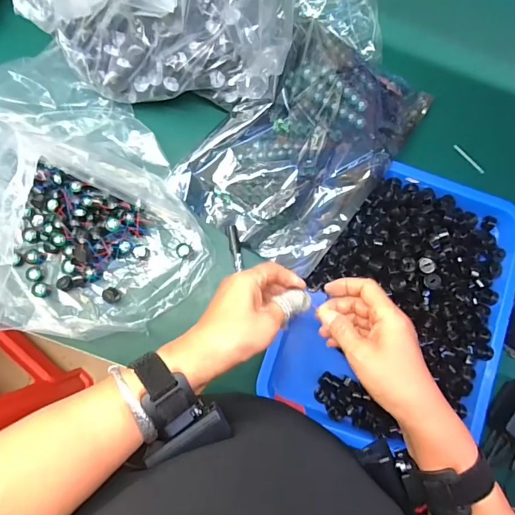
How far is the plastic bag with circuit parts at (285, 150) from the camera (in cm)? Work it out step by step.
Edges: (350, 45), (219, 229)
Actual size ≈ 31.0 cm
Apparent size = sqrt((350 - 219)^2 + (229 - 45)^2) = 226 px
Focal length ≈ 390 px
Distance from the camera = focal length * actual size / apparent size = 390 * 31.0 / 226 = 53.5 cm
